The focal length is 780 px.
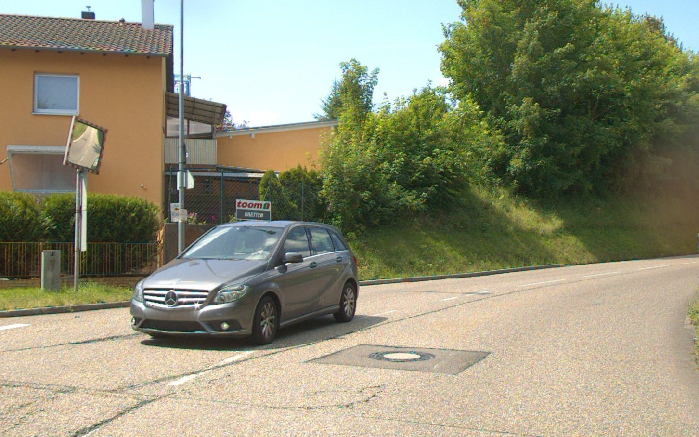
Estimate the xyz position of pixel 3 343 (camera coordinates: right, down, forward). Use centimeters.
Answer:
(-437, 150, 1000)

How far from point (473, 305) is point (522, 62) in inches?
829

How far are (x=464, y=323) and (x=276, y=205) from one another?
35.3ft

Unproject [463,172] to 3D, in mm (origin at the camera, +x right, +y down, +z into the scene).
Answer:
(4386, -1696, 29636)

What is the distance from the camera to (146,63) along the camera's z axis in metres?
25.3

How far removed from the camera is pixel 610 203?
41.6 metres

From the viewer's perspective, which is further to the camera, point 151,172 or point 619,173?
point 619,173

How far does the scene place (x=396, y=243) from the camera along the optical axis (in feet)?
80.9

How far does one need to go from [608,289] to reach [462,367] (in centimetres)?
1029

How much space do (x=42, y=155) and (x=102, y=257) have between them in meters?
6.66

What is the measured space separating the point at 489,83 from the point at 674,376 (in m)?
31.0

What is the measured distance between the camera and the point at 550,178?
117ft

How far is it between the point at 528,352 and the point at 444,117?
943 inches

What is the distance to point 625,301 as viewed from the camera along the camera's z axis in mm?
14970

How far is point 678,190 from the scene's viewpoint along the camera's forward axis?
162 ft

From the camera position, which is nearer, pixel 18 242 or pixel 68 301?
pixel 68 301

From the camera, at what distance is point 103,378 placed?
729 centimetres

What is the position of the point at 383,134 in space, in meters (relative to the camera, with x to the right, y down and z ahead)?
(1.30, -3.07, 29.85)

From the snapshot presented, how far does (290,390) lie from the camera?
7030 mm

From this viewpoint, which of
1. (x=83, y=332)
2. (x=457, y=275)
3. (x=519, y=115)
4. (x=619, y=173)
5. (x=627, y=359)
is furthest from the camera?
(x=619, y=173)

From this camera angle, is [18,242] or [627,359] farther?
[18,242]

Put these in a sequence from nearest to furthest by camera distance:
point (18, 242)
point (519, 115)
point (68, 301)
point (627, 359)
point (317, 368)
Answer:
point (317, 368)
point (627, 359)
point (68, 301)
point (18, 242)
point (519, 115)

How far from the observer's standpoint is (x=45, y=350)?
366 inches
